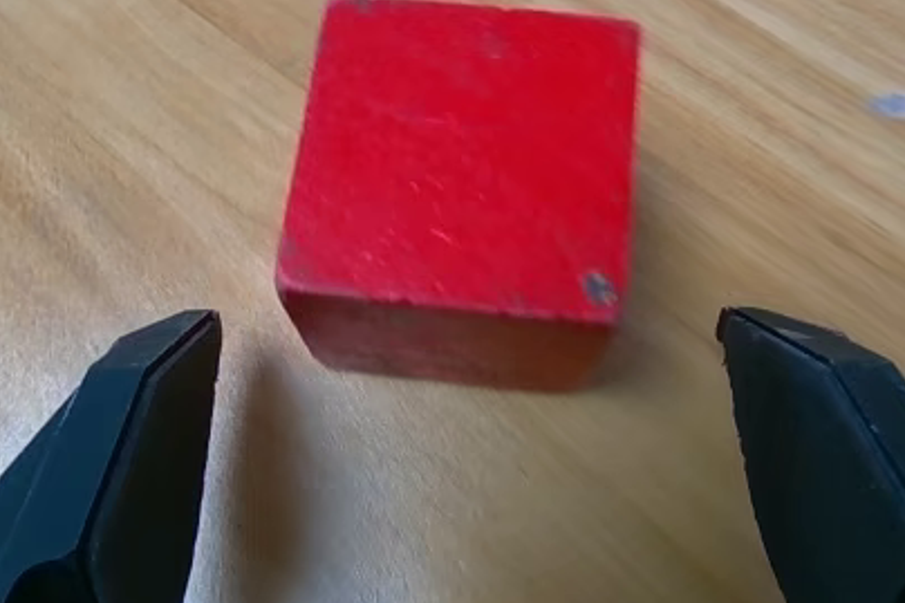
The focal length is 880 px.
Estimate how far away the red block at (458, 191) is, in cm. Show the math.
Actual size ≈ 4.0 cm
Edges: (294, 176), (631, 208)
Size in pixels = √((631 - 294)² + (208 - 176)²) = 339 px
Distance from the camera = focal length · actual size / size in pixels = 880 · 4.0 / 339 = 10.4 cm
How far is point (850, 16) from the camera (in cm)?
15.7
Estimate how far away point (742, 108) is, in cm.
15.2
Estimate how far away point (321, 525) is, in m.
0.13
